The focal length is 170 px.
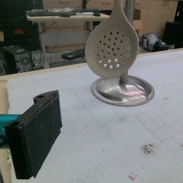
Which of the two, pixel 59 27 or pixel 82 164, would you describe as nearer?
pixel 82 164

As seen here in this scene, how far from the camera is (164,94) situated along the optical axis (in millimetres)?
366

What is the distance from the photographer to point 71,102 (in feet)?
1.13

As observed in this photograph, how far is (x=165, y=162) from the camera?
21.5 centimetres

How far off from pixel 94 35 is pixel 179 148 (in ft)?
0.77

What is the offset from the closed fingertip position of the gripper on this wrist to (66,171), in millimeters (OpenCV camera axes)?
(-54, 93, 102)

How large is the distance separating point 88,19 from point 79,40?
1.779 feet

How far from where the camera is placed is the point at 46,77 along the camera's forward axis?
44.7cm

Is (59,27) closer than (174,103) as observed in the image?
No

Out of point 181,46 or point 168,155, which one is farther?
point 181,46

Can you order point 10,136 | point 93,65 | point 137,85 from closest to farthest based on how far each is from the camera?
point 10,136 → point 93,65 → point 137,85

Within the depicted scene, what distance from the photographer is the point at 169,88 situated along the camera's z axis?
0.39 meters

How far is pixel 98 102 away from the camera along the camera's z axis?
345 millimetres

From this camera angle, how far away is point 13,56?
1.58 m

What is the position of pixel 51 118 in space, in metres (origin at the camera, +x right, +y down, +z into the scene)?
(-0.020, 0.014, 0.088)

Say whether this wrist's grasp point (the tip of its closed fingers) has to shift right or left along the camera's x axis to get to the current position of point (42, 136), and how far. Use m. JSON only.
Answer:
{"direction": "left", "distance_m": 0.045}

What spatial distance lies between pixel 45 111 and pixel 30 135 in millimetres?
15

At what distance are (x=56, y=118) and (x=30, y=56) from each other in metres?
1.70

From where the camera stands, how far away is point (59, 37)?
6.484 feet

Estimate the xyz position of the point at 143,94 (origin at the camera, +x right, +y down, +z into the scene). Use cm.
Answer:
(11.7, 0.8, 36.0)

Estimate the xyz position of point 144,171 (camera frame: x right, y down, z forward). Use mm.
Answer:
(68, 104, 206)

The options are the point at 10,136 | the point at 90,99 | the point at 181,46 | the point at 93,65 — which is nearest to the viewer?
the point at 10,136

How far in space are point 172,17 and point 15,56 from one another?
9.848ft

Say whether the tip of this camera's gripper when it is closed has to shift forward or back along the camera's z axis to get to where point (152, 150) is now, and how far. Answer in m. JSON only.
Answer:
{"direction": "forward", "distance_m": 0.122}

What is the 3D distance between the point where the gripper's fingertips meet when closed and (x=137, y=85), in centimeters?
28.9

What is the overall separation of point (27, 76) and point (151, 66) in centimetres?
36.1

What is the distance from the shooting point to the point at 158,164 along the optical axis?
0.702 feet
